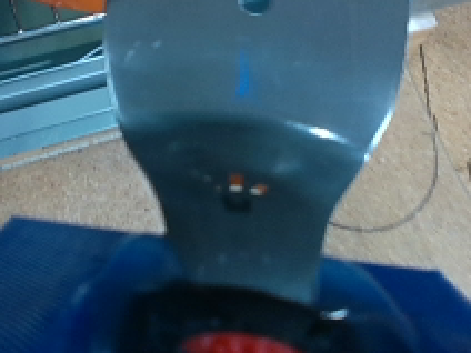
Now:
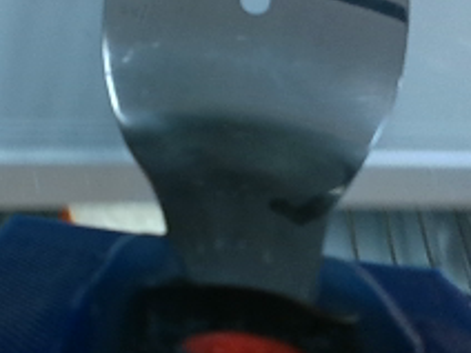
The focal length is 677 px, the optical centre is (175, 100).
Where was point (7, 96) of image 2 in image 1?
out of view
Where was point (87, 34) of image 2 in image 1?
out of view
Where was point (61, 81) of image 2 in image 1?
out of view
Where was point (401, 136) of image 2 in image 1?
out of view
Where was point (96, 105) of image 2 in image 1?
out of view
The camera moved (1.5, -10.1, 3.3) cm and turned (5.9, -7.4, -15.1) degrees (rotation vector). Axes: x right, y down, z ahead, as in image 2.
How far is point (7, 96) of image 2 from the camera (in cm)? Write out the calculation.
Match in image 1: out of view, so can't triangulate
Depth ≈ 21.0 cm
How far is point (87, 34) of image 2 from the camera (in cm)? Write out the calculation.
Match in image 1: out of view, so can't triangulate
Depth ≈ 22.4 cm
